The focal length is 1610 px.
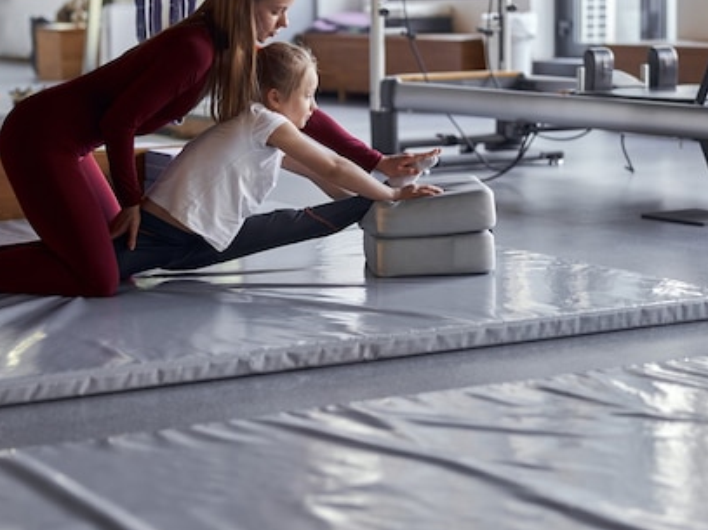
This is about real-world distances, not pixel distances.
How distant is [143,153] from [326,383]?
2.52m

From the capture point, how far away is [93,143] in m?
3.83

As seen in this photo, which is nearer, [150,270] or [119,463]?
[119,463]

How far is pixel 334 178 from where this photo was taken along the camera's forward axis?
379 centimetres

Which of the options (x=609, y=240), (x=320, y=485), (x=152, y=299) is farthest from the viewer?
(x=609, y=240)

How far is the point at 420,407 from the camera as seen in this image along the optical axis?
2869 mm

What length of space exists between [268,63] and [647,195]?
2.47m

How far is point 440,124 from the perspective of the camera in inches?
359

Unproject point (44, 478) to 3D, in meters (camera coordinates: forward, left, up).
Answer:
(2.48, 0.48, -0.33)

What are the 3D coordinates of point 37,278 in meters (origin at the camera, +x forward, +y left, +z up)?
(3.80, 0.75, -0.03)

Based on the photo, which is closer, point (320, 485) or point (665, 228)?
point (320, 485)

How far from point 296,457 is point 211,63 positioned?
1.35m

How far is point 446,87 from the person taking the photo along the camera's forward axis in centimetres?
657

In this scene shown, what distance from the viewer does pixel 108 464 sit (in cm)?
256

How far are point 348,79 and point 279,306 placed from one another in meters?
7.26

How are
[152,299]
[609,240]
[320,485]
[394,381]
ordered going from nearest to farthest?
[320,485] < [394,381] < [152,299] < [609,240]

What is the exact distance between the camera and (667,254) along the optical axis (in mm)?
4596

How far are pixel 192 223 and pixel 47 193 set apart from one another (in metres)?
0.34

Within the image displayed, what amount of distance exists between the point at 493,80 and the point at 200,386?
4.18 meters

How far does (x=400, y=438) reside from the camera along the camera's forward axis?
8.79 feet

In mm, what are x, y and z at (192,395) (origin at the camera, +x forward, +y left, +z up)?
(3045, 307, -247)

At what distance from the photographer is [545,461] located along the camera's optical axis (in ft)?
8.37

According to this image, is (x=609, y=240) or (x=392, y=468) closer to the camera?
(x=392, y=468)
